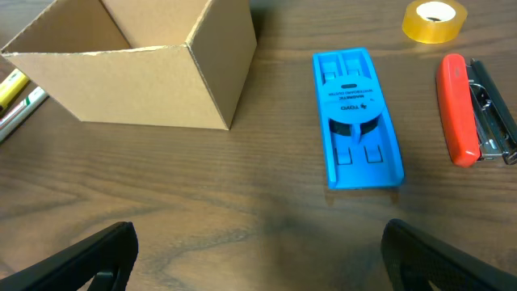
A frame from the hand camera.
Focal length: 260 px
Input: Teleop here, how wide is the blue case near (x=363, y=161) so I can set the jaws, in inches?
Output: 2 in
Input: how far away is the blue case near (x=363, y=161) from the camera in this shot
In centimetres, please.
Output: 20 cm
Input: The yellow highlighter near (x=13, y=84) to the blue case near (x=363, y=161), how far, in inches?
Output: 18 in
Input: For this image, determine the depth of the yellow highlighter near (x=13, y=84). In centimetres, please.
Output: 37 cm
